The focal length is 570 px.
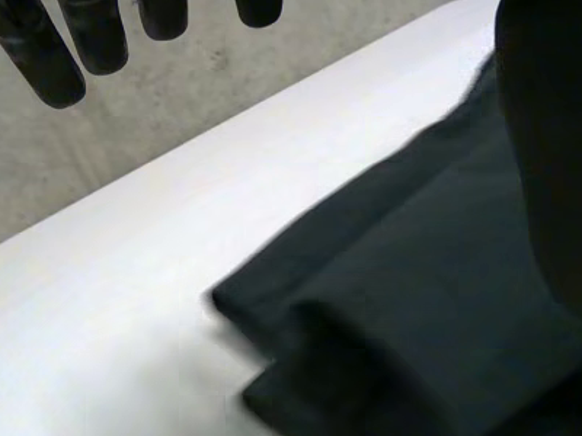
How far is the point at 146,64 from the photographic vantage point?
664mm

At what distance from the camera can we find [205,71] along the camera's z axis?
28.15 inches

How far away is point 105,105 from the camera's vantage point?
646mm

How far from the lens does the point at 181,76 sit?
0.696 metres

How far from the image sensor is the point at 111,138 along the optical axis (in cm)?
66.1

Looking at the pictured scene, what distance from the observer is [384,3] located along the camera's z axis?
0.861 m

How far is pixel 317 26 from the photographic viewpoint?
0.799m
